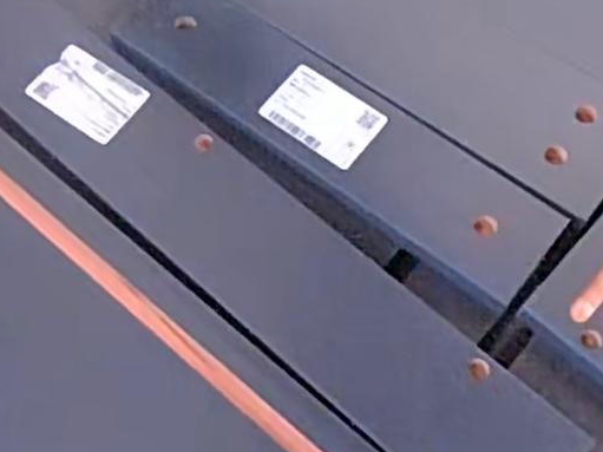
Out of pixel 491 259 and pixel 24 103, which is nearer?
pixel 491 259

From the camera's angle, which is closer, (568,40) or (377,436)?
(377,436)

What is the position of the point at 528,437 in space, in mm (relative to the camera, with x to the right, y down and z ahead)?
(106, 99, 383)

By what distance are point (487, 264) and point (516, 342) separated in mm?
43

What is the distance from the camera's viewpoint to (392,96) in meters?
0.459

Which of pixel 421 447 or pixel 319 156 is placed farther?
pixel 319 156

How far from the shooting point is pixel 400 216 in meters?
0.432

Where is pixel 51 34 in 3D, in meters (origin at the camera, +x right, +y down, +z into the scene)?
(-0.148, -0.113, 0.487)

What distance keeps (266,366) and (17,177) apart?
0.175 metres

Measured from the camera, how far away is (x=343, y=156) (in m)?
0.444

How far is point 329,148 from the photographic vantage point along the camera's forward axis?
0.446m

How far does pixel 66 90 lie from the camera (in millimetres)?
467

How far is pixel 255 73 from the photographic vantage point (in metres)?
0.469

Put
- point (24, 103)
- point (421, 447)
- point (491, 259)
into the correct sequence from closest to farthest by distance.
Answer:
point (421, 447)
point (491, 259)
point (24, 103)

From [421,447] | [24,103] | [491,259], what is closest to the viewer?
[421,447]

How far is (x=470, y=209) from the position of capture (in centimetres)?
43.3

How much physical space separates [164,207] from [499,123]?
0.615ft

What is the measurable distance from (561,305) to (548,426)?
6.1cm

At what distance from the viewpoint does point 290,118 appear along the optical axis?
0.454 meters

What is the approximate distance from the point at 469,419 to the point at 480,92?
0.183 metres

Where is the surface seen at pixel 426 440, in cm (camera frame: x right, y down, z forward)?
(5.8, 10.0, 38.2)

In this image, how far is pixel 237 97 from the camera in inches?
18.19

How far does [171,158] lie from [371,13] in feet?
0.484
